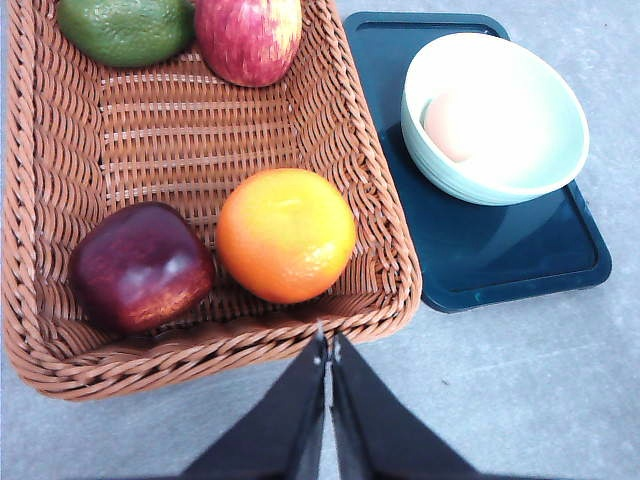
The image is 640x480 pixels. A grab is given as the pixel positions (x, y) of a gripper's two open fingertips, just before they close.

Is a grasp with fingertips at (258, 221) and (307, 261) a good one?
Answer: No

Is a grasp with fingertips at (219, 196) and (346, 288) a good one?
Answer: Yes

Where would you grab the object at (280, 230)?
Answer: [[207, 213], [357, 266]]

